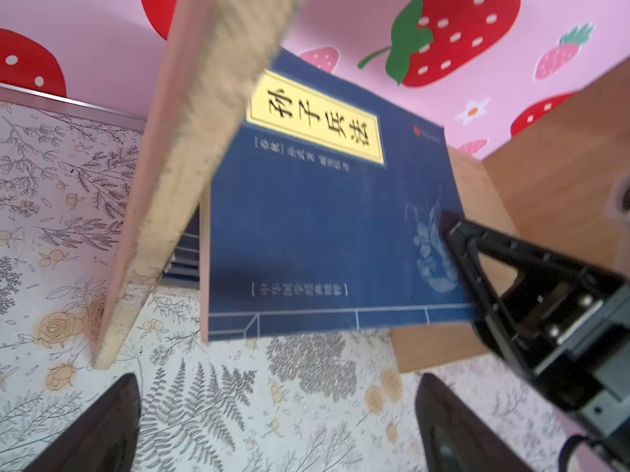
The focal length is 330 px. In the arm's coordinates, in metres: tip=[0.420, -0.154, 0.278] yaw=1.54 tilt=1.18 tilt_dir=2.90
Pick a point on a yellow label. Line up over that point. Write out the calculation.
Yellow label: pixel (289, 108)
Going straight down, the gripper lands at: (135, 453)
Error right in the image ≈ 0.005 m
Error up in the image ≈ 0.123 m
Image right, in the arm's axes = (cos(yaw), sin(yaw)) = (cos(1.54), sin(1.54)) = (0.031, 1.000)
Image up, in the arm's axes = (-sin(yaw), cos(yaw)) = (-1.000, 0.031)
Move = error right × image right + error up × image up = 0.005 × (0.031, 1.000) + 0.123 × (-1.000, 0.031) = (-0.123, 0.009) m
Goal = tip + move = (0.420, -0.154) + (-0.123, 0.009) = (0.297, -0.145) m
Length of the move = √((-0.123)² + 0.009²) = 0.123 m
Lined up before moving (within 0.02 m)? 0.123 ≥ 0.02, so no
